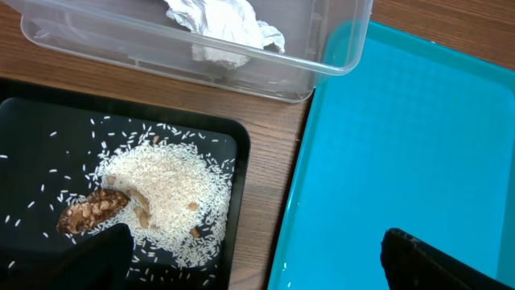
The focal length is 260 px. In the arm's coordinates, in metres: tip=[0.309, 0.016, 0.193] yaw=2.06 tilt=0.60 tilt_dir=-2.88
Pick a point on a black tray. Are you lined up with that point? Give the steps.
Black tray: at (48, 128)
Going straight down, the gripper lands at: (230, 198)
Offset right in the picture ≈ -0.189 m
Offset up in the picture ≈ 0.071 m
Picture right, in the arm's axes = (cos(yaw), sin(yaw)) = (cos(2.06), sin(2.06)) = (-0.470, 0.883)
Picture up, in the arm's axes = (-sin(yaw), cos(yaw)) = (-0.883, -0.470)
Move = offset right × picture right + offset up × picture up = -0.189 × (-0.470, 0.883) + 0.071 × (-0.883, -0.470) = (0.026, -0.200) m
New position = tip + move = (0.309, 0.016) + (0.026, -0.200) = (0.335, -0.184) m
Distance to move = √(0.026² + (-0.200)²) = 0.202 m
Lined up (within 0.02 m)? 0.202 ≥ 0.02, so no
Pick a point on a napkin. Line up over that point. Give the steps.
Napkin: at (221, 29)
Going straight down, the gripper lands at: (230, 198)
Offset right in the picture ≈ -0.015 m
Offset up in the picture ≈ 0.172 m
Picture right, in the arm's axes = (cos(yaw), sin(yaw)) = (cos(2.06), sin(2.06)) = (-0.470, 0.883)
Picture up, in the arm's axes = (-sin(yaw), cos(yaw)) = (-0.883, -0.470)
Move = offset right × picture right + offset up × picture up = -0.015 × (-0.470, 0.883) + 0.172 × (-0.883, -0.470) = (-0.145, -0.094) m
New position = tip + move = (0.309, 0.016) + (-0.145, -0.094) = (0.164, -0.078) m
Distance to move = √((-0.145)² + (-0.094)²) = 0.173 m
Lined up to begin with (within 0.02 m)? 0.173 ≥ 0.02, so no
